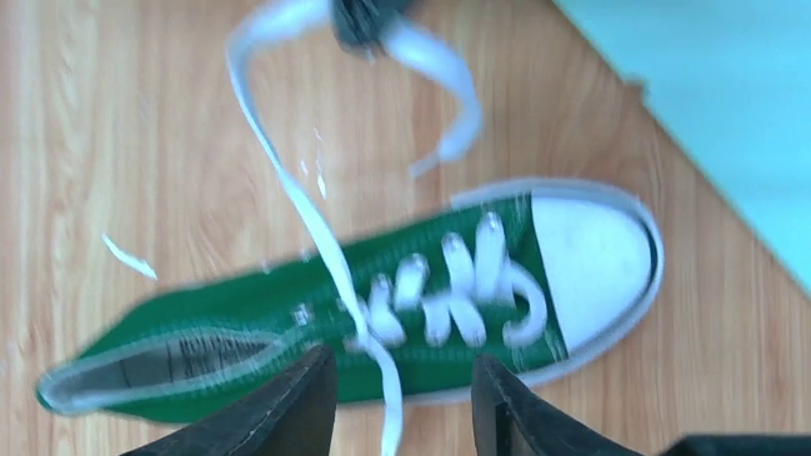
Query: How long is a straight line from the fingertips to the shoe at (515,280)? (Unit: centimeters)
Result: 9.1 cm, roughly.
